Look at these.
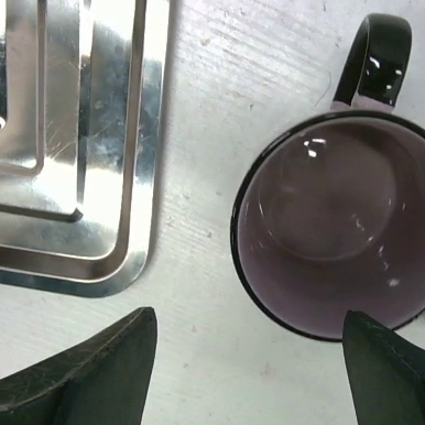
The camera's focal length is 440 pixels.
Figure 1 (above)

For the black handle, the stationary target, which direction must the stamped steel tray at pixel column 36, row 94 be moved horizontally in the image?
Right
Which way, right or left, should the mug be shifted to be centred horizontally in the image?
Left
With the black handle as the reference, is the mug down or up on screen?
Down
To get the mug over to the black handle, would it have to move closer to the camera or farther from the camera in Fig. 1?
Closer
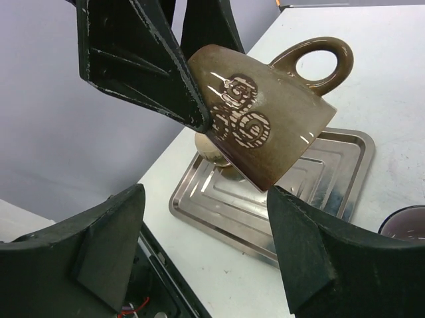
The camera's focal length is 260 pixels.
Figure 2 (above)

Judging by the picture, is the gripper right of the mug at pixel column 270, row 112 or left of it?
Left
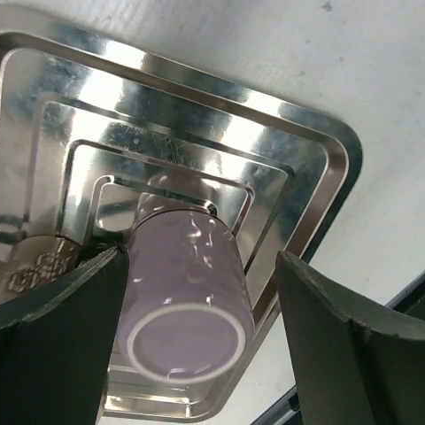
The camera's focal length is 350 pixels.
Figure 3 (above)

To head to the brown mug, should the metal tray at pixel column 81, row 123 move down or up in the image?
Down
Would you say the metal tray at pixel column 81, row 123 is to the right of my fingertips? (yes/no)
No
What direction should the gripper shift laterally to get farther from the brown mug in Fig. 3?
Right
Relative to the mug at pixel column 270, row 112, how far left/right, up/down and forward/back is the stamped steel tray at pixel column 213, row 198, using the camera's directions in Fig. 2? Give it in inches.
Left: 1.0 inches, down: 4.1 inches, forward: 15.3 inches
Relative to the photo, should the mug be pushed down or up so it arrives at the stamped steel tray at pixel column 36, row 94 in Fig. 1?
Up
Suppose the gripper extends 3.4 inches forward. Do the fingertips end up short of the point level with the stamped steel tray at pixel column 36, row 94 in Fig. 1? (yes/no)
Yes
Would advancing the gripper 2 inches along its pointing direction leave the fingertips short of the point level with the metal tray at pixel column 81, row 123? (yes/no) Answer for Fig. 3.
Yes
